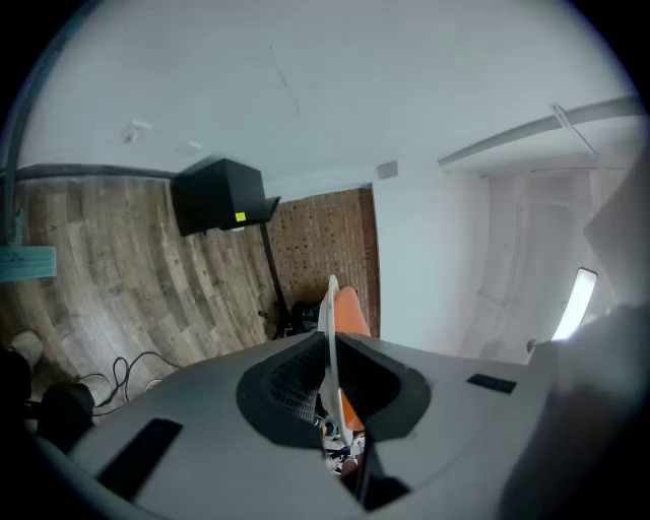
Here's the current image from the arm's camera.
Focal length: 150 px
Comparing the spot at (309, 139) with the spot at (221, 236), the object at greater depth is the spot at (221, 236).
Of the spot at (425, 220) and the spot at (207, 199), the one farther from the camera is the spot at (425, 220).
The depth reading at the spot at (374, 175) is 1.445m.
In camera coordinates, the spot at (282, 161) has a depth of 0.987m.
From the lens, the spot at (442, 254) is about 1.662m away.
